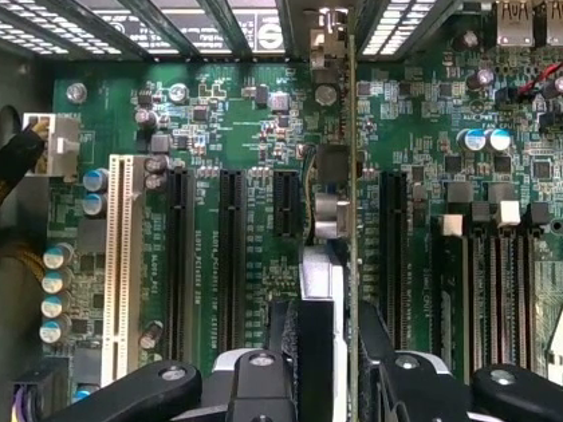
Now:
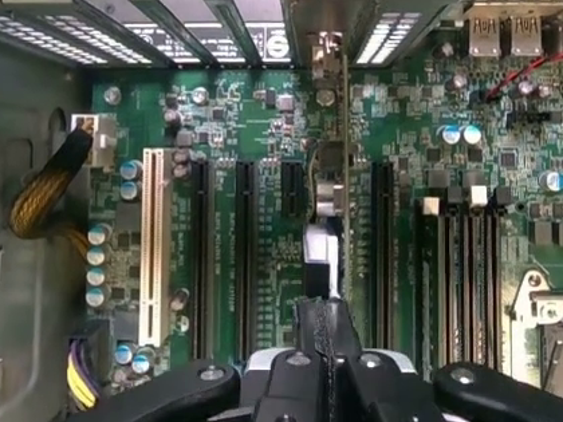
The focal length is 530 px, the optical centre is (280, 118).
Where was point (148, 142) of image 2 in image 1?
[117, 147]
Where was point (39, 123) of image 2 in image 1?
out of view
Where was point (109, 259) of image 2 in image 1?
[69, 285]
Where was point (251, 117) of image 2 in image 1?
[238, 118]
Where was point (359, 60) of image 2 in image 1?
[367, 50]
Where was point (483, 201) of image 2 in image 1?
[514, 219]
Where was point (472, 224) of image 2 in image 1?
[500, 246]
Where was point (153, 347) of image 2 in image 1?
hidden
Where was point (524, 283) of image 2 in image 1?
[562, 317]
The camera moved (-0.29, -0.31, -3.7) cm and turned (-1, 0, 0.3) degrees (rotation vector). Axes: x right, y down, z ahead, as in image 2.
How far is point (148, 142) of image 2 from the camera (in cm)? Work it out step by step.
In image 1: (117, 147)
Lens distortion: small
With the camera's turn undone = (117, 147) rotated by (1, 0, -0.3) degrees = (117, 139)
Parallax in x = 117 - 148 = -31 px
Pixels from centre = 117 - 280 = -163 px
Depth = (focal length * move right - pixels from centre * move ahead) / parallax = (530 * (-0.29) - (-163) * (-3.7)) / (-31) = (-153.7 - 603.1) / (-31) = -756.8 / (-31) = 24.4 cm
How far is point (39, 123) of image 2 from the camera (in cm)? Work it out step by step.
In image 1: out of view, so can't triangulate
Estimated depth ~ 21.9 cm
